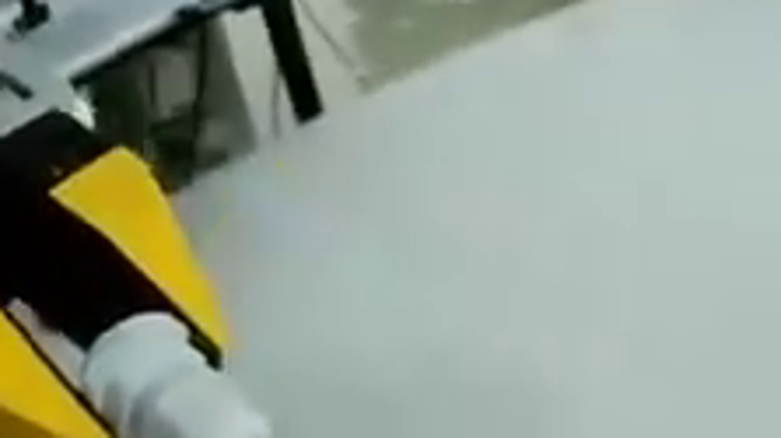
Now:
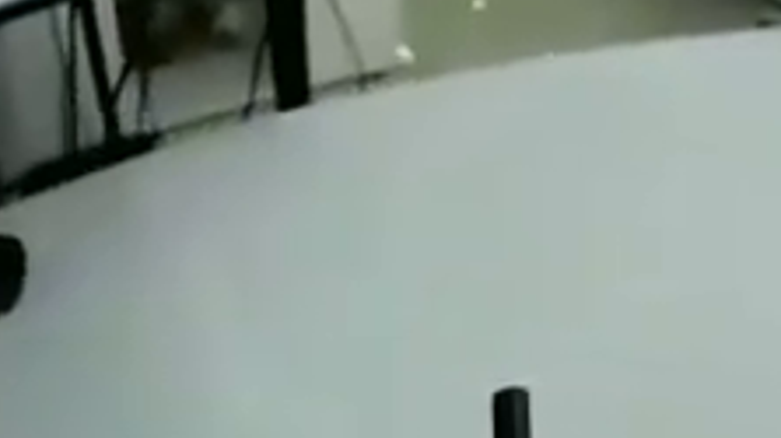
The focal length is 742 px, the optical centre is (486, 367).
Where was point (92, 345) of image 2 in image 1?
[229, 276]
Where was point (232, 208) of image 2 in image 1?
[306, 176]
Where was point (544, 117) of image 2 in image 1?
[520, 67]
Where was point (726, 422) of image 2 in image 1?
[720, 189]
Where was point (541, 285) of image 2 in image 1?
[555, 153]
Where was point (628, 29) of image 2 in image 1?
hidden
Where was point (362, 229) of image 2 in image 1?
[411, 159]
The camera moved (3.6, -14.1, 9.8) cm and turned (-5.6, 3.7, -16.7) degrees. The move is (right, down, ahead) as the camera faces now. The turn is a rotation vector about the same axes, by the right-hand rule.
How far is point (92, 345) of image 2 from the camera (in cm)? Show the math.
In image 1: (229, 276)
Lens distortion: too large to triangulate
Estimated depth ~ 34.2 cm
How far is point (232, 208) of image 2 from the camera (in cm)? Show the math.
In image 1: (306, 176)
Lens distortion: too large to triangulate
Estimated depth ~ 42.4 cm
